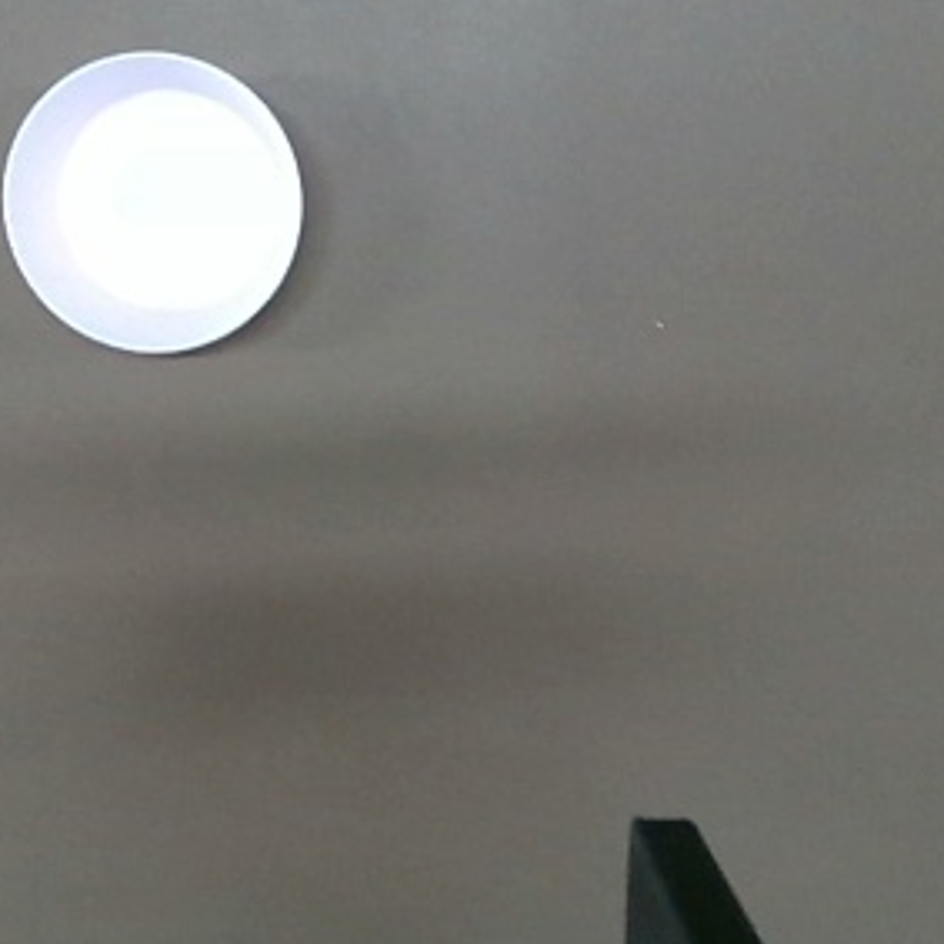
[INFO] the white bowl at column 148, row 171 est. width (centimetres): 12.2
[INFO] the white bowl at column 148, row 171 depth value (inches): 21.7
